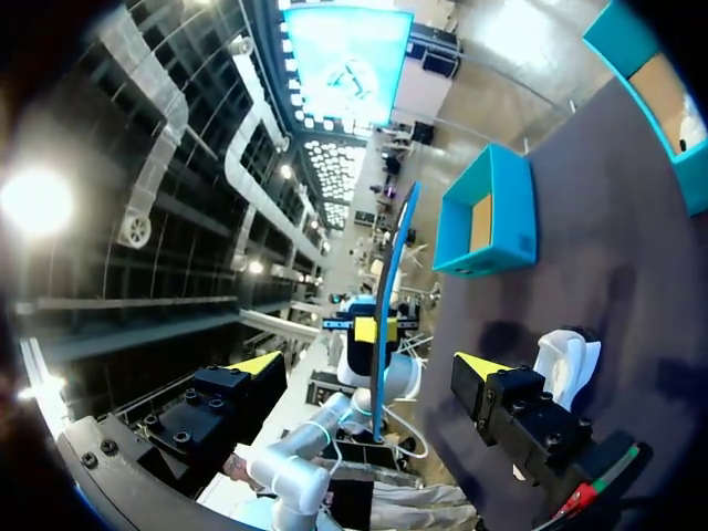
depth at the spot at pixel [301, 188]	7.20 m
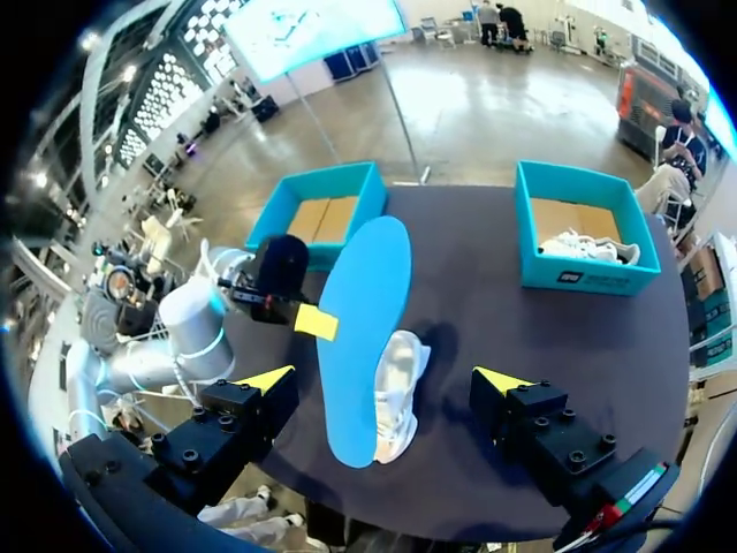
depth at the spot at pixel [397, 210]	0.72 m
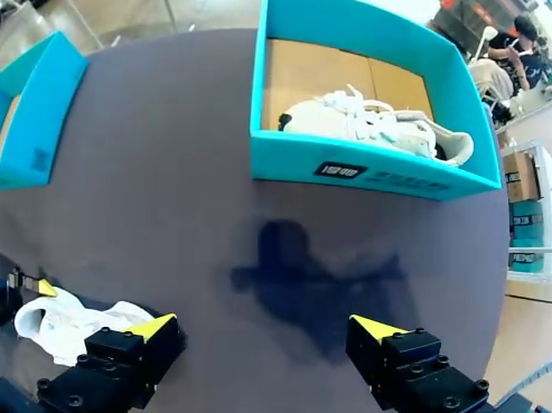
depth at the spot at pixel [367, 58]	0.40 m
